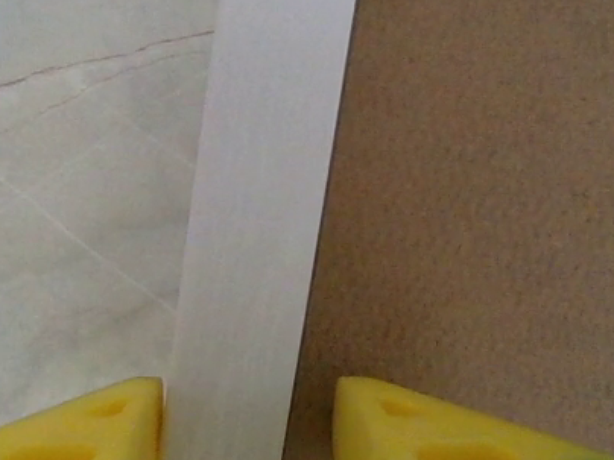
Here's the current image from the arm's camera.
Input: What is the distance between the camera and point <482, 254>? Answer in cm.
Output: 11.7 centimeters
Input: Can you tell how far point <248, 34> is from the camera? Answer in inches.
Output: 3.1 inches
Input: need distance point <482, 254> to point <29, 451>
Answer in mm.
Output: 84 millimeters
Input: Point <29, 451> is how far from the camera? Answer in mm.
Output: 69 millimeters
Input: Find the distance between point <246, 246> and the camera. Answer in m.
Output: 0.084 meters
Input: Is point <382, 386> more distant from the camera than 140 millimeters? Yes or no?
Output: no
